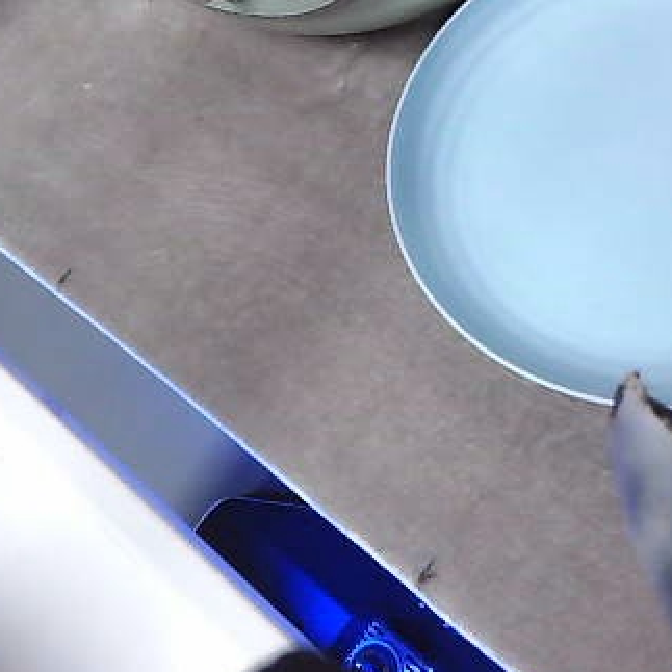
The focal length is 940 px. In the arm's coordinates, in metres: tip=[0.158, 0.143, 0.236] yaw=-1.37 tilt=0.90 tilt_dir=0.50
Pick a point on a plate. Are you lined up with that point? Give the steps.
Plate: at (666, 161)
Going straight down, the gripper lands at: (502, 591)
Offset right in the image ≈ 0.078 m
Offset up in the image ≈ 0.151 m
Image right, in the arm's axes = (cos(yaw), sin(yaw)) = (cos(-1.37), sin(-1.37)) = (0.199, -0.980)
Image up, in the arm's axes = (-sin(yaw), cos(yaw)) = (0.980, 0.199)
Move = offset right · image right + offset up · image up = 0.078 · (0.199, -0.980) + 0.151 · (0.980, 0.199) = (0.164, -0.046) m
New position = tip + move = (0.158, 0.143) + (0.164, -0.046) = (0.322, 0.097) m
Length of the move = √(0.164² + (-0.046)²) = 0.170 m
Lined up (within 0.02 m)? 0.170 ≥ 0.02, so no
